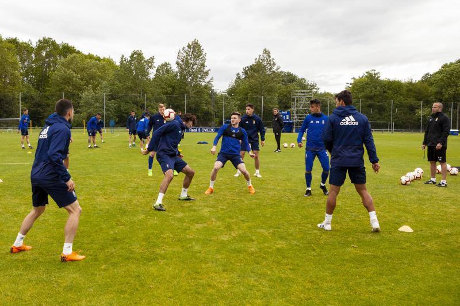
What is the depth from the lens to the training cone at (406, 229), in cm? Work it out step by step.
Opposite edges: (397, 229), (413, 230)
Real size across the line of sight ≈ 26.2 cm
Size in the image = sqrt((413 - 397)^2 + (230 - 229)^2) = 16 px
Focal length ≈ 360 px
Depth = focal length * real size / size in the image = 360 * 26.2 / 16 = 589.5 cm
